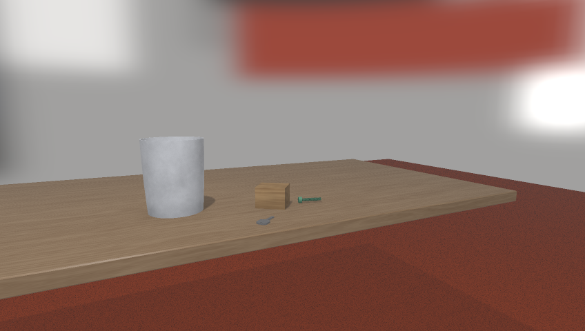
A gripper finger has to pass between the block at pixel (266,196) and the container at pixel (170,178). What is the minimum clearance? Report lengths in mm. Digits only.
114
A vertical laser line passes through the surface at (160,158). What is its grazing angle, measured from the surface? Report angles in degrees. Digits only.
2
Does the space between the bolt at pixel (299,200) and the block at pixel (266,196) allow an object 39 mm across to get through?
Nope.
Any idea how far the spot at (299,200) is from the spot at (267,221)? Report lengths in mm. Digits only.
157
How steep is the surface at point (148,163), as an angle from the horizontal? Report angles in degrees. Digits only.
88
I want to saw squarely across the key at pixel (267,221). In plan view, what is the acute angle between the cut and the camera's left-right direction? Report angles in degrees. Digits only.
27
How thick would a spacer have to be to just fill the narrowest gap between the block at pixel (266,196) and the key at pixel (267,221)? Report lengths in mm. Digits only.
59
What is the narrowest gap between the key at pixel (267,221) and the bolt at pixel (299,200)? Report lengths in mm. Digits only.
122
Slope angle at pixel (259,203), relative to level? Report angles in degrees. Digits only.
90
